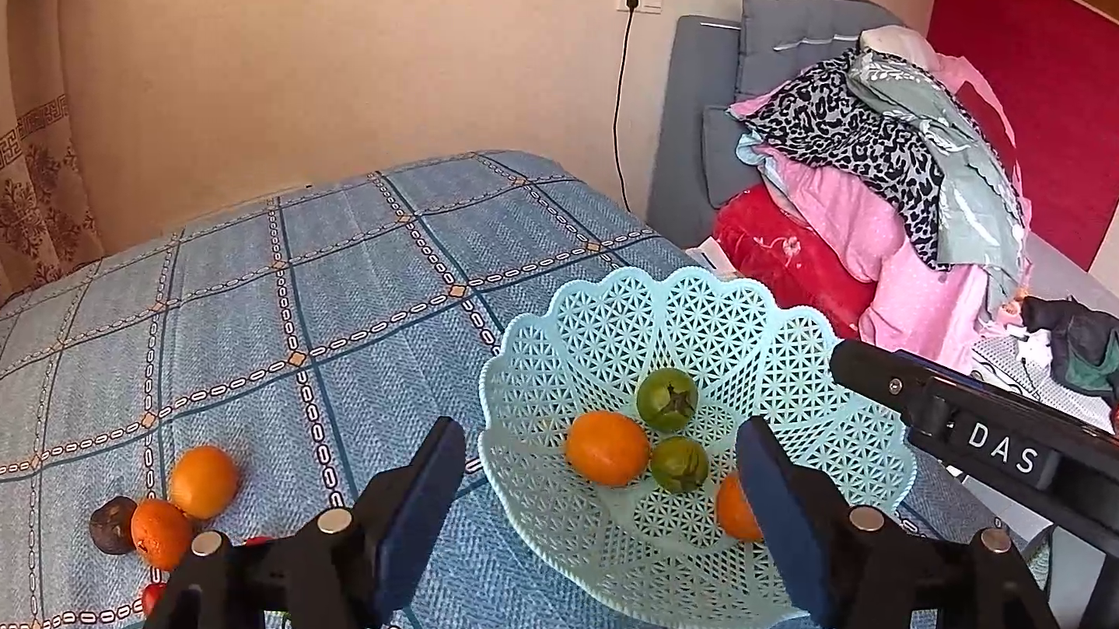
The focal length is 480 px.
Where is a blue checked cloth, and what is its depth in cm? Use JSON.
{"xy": [288, 331], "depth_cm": 28.6}
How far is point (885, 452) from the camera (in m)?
0.203
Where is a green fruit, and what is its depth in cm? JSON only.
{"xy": [669, 391], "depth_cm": 24.3}
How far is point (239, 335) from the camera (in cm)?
27.5
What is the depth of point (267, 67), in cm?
76.2
